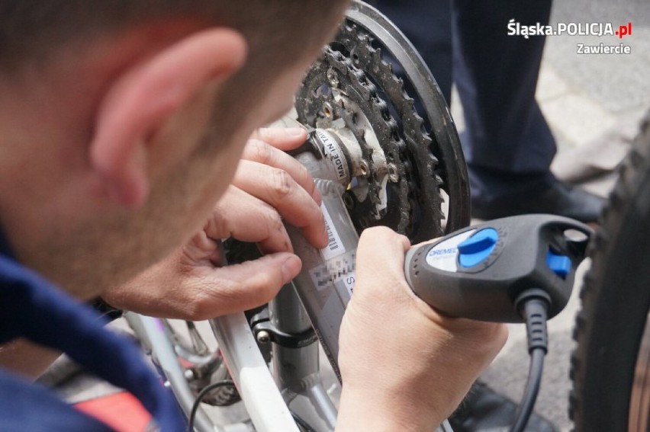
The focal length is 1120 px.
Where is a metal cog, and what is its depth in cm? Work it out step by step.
Pixel: (340, 104)
Opposite edges: (323, 52), (407, 233)
Apparent size = sqrt((407 - 323)^2 + (233 - 52)^2) = 200 px
Physical size: about 13.5 cm
Depth = focal length * physical size / apparent size = 1120 * 13.5 / 200 = 75.6 cm
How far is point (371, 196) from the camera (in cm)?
76.1
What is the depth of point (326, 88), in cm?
77.9
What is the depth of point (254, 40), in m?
0.503
